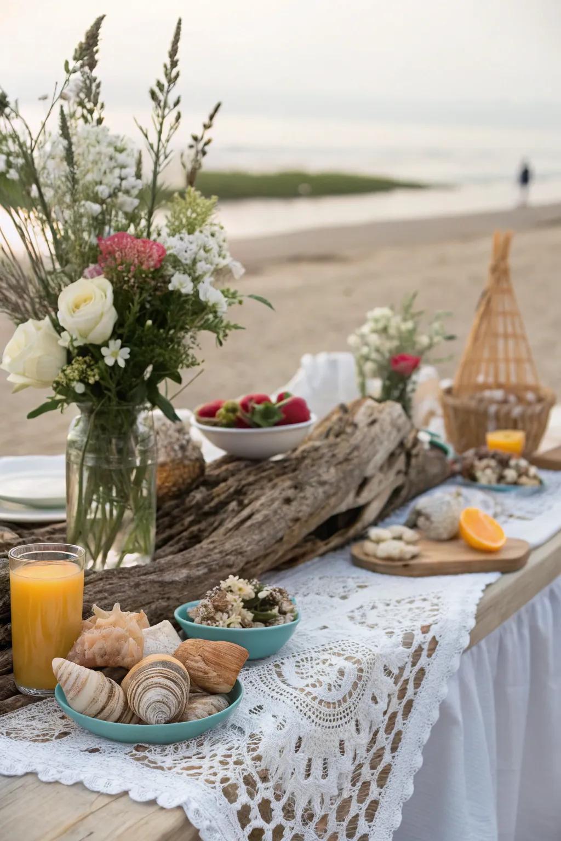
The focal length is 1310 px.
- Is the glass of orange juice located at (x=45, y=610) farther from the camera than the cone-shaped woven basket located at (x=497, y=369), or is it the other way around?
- the cone-shaped woven basket
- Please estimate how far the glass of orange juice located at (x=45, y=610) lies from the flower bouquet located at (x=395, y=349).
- 0.94 m
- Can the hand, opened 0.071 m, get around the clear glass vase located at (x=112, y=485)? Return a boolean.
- false
